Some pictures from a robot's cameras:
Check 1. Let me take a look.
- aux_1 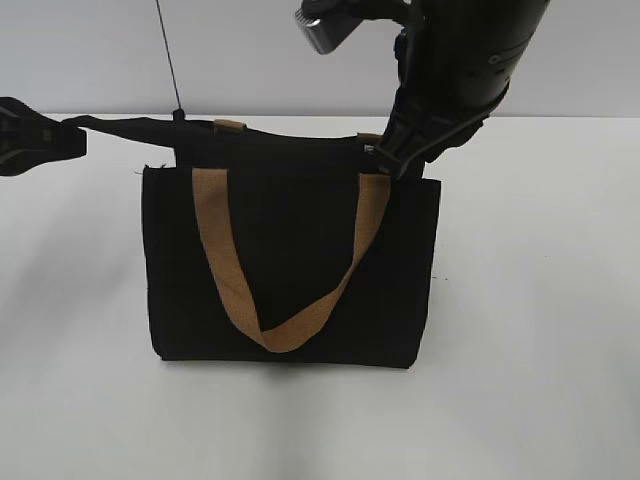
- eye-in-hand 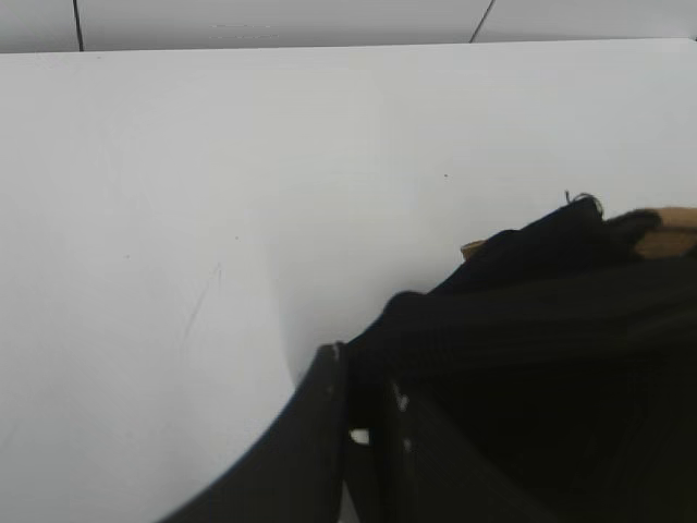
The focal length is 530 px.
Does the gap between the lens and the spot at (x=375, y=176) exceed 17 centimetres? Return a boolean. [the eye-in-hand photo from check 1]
true
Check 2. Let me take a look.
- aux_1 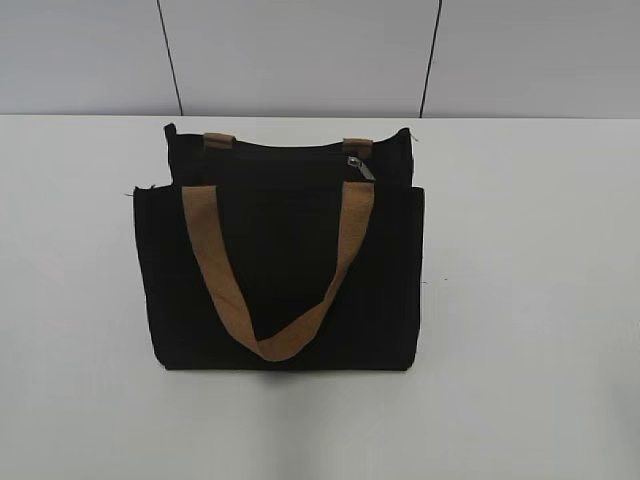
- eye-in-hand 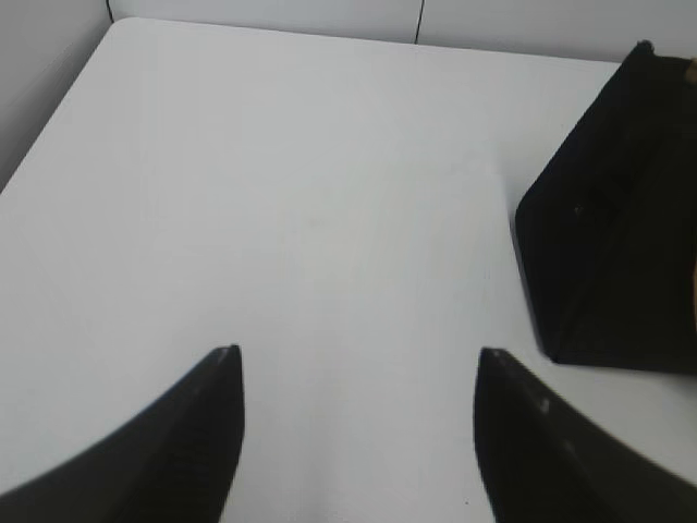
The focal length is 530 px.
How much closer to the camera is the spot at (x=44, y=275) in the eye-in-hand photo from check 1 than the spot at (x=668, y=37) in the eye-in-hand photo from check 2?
39.4 centimetres
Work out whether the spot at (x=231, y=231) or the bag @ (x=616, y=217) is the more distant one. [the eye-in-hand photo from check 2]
the spot at (x=231, y=231)
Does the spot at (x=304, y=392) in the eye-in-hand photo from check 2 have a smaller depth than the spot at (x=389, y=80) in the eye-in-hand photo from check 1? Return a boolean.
true
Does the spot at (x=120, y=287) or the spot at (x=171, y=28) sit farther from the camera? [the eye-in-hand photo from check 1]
the spot at (x=171, y=28)
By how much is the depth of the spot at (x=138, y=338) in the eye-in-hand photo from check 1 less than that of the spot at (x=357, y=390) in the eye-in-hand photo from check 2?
7.3 centimetres
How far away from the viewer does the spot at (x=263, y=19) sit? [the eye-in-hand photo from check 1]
49.4 centimetres
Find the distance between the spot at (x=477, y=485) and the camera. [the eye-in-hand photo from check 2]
33.0 centimetres
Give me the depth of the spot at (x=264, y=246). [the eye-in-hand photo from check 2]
44.0 centimetres
